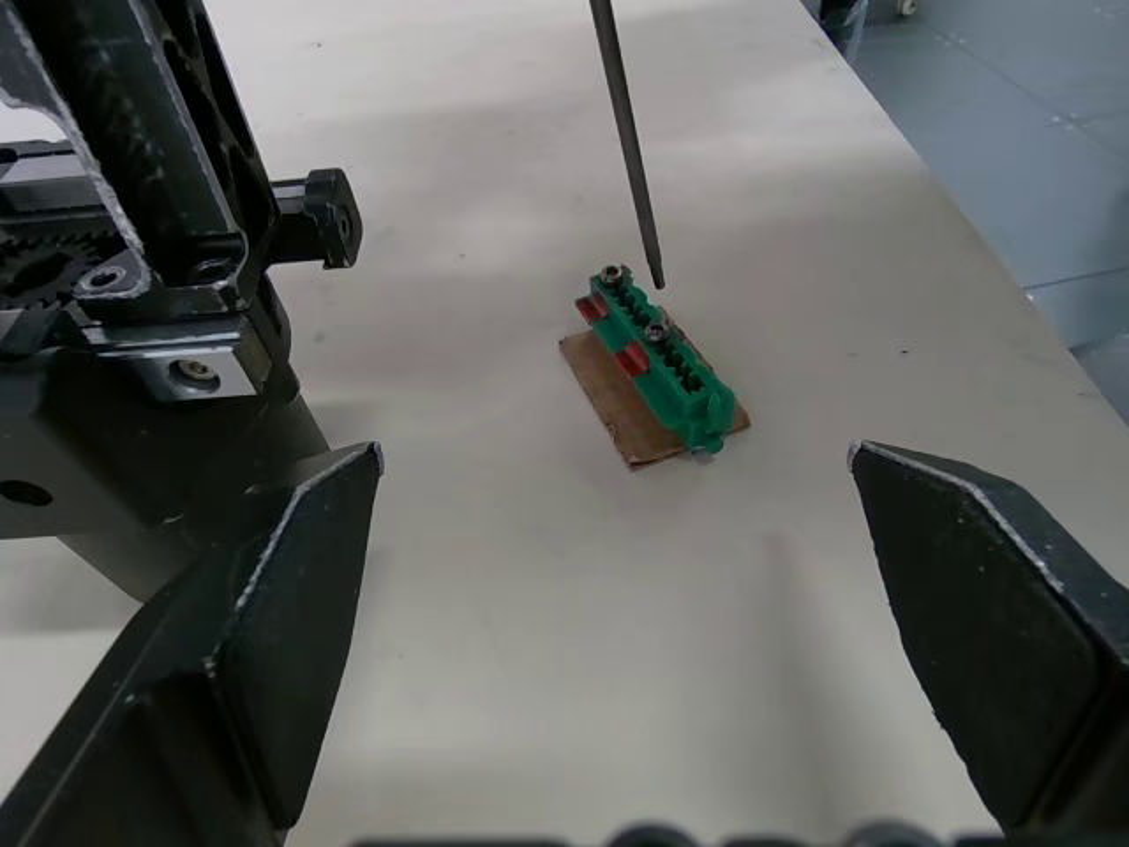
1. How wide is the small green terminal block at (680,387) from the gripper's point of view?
About 0.014 meters across.
